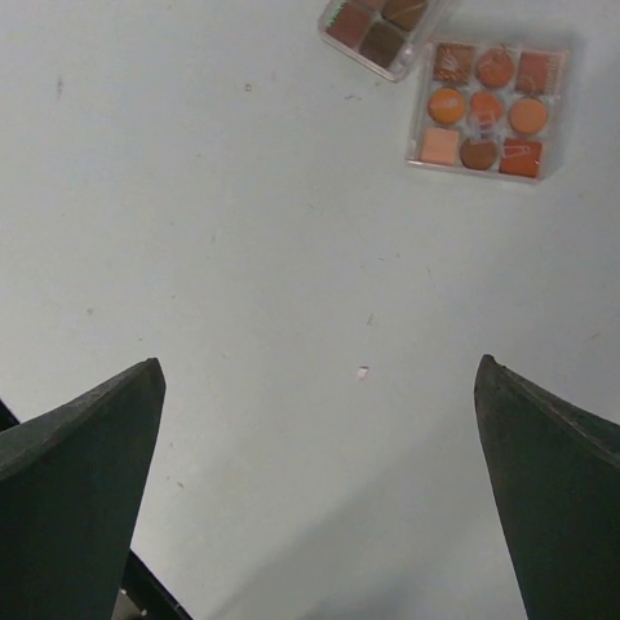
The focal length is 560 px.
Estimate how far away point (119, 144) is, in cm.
32.3
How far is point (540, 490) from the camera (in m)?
0.105
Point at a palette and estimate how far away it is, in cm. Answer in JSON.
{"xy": [487, 122], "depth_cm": 27.9}
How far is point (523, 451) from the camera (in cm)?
11.3
